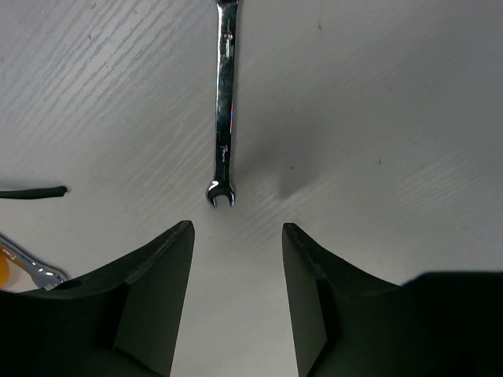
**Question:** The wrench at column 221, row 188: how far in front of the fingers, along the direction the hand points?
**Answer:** 2.1 centimetres

